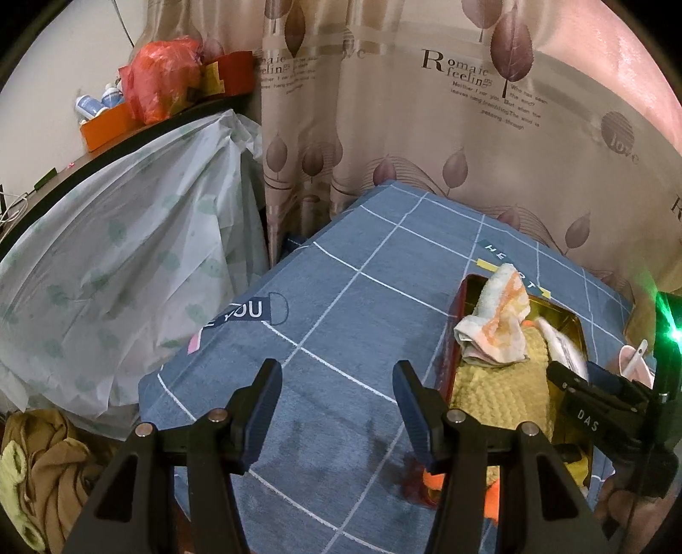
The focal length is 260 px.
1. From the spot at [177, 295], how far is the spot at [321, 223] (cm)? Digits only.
44.2
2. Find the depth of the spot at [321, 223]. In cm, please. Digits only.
73.3
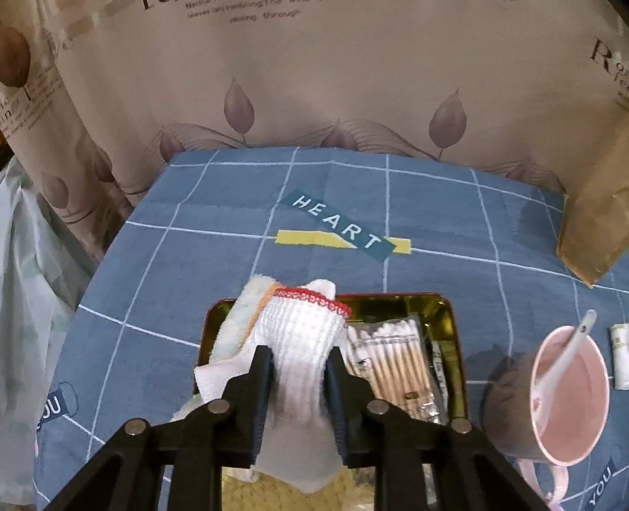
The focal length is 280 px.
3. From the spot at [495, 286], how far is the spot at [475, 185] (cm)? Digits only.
15.2
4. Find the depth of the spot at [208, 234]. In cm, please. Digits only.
28.8
